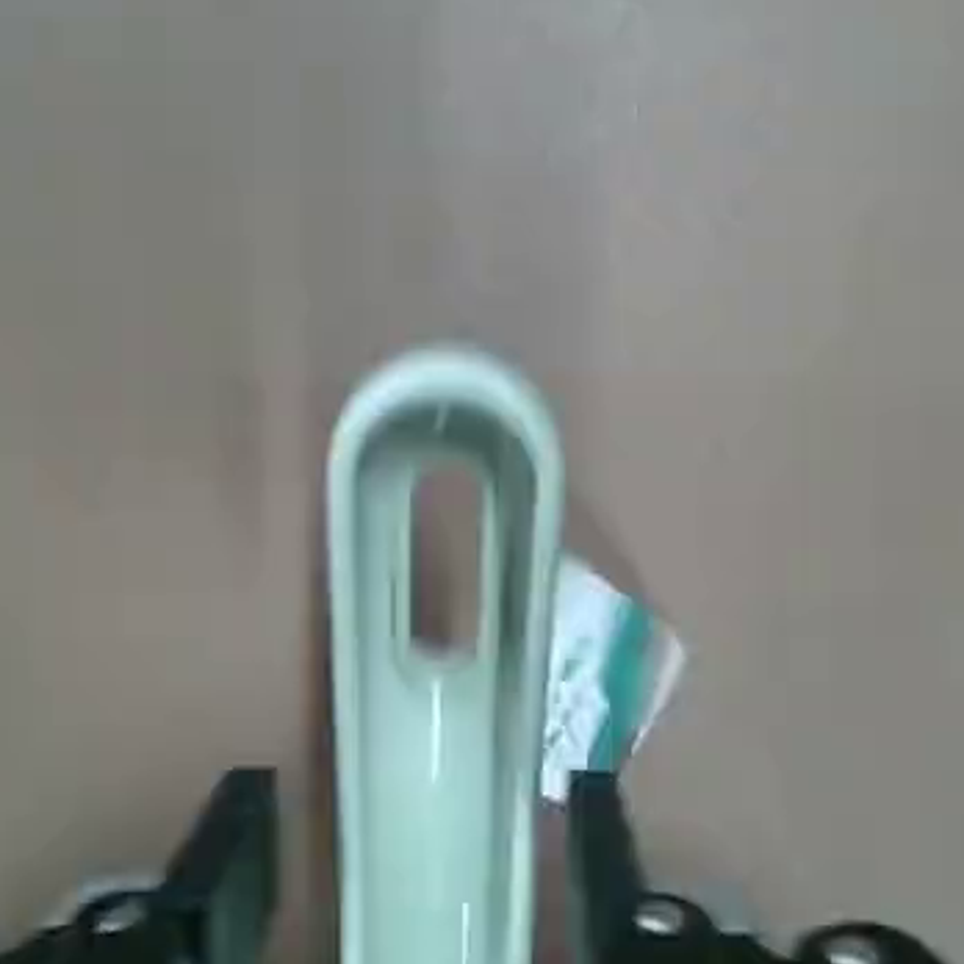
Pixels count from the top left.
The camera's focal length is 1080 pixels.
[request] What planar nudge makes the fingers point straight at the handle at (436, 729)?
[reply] right by 0.1 inches, up by 0.5 inches
